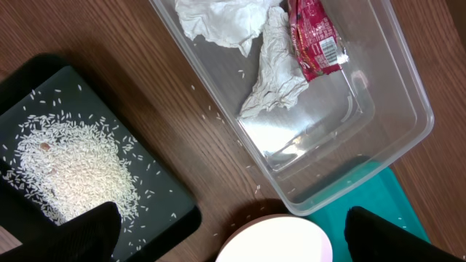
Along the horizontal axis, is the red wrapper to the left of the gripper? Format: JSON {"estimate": false}
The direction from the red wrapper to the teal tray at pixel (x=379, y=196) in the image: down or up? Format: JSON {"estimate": "down"}
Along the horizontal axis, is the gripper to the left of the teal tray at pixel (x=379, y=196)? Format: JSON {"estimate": true}
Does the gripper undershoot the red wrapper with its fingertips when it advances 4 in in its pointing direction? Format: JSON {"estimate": true}
